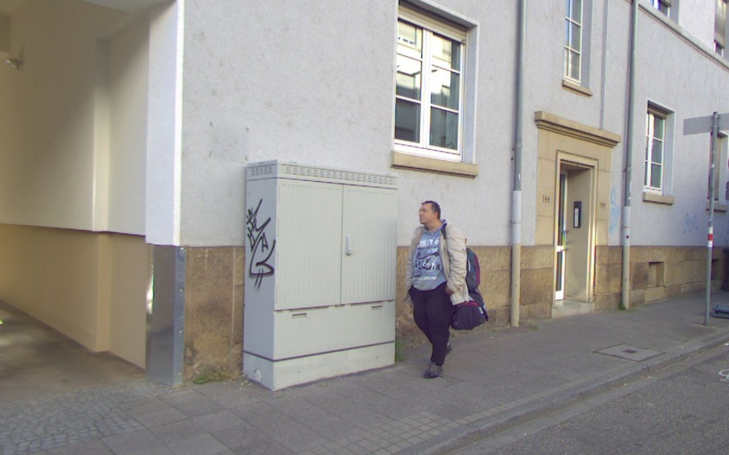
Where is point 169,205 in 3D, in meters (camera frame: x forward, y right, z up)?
(4.81, -1.60, 0.18)

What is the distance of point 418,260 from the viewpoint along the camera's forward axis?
17.6 ft

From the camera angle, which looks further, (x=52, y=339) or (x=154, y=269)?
(x=52, y=339)

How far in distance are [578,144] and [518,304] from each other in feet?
9.66

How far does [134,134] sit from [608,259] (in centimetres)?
784

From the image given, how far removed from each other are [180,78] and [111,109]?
1.53 meters

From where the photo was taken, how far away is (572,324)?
26.2 feet

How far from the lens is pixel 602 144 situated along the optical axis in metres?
9.56

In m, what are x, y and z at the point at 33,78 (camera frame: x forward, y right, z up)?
(7.71, -4.31, 1.87)

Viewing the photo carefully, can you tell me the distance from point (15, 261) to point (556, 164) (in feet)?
26.9

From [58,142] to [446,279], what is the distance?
4.80 meters

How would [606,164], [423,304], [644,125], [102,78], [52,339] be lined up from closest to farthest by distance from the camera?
[423,304] < [102,78] < [52,339] < [606,164] < [644,125]

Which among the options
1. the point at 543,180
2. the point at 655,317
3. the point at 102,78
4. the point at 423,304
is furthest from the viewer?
the point at 655,317

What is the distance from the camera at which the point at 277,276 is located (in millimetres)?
4733

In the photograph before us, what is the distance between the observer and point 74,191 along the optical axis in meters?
6.37

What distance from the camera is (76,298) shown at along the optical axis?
6.57 m

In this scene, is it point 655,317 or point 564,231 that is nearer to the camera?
point 655,317

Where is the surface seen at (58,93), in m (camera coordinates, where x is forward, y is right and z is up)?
(6.85, -3.55, 1.50)

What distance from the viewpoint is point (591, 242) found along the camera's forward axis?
9533 millimetres

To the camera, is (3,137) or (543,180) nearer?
(543,180)

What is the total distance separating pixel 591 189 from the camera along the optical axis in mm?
9530

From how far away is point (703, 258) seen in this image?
13.0 metres

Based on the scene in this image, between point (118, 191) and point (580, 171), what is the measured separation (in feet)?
23.8
